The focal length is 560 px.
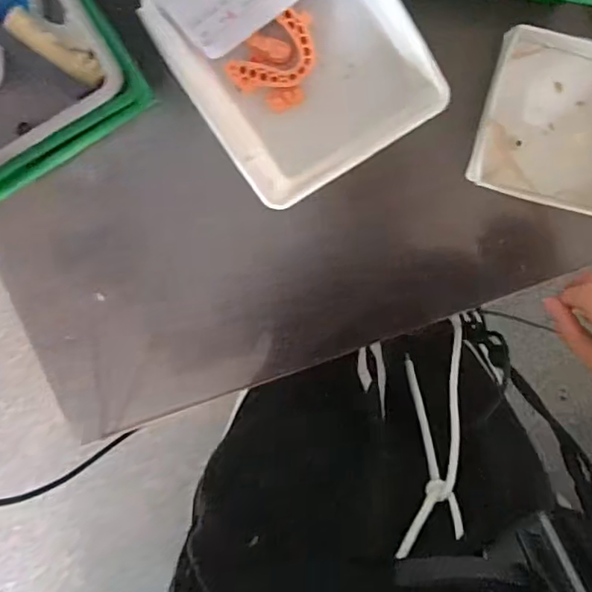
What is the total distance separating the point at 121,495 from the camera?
1686 mm

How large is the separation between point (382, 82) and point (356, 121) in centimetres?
3.9

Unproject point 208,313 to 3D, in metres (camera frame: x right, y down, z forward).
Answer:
(-0.078, 0.009, 0.563)

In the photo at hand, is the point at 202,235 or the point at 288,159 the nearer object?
the point at 288,159

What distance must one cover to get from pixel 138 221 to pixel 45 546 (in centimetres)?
142.9

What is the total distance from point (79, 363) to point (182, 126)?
0.740 ft

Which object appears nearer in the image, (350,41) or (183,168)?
(350,41)

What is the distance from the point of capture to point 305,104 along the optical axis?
0.435 metres

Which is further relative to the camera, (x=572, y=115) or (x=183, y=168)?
(x=183, y=168)

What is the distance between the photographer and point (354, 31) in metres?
0.410

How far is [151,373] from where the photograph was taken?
0.557m

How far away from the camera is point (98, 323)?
53.6 cm

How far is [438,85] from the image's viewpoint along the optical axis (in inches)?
14.29

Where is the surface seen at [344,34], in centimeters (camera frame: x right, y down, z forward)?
(3.9, -21.0, 41.2)

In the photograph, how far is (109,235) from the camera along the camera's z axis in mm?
519

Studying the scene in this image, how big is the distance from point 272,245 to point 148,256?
0.114 meters

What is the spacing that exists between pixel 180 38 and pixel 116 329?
0.270 meters

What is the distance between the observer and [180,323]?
55.9 centimetres

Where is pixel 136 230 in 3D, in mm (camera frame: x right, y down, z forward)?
(-139, -66, 526)

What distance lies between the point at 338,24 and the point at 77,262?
30.2 cm

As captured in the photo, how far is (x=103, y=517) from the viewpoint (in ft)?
5.598
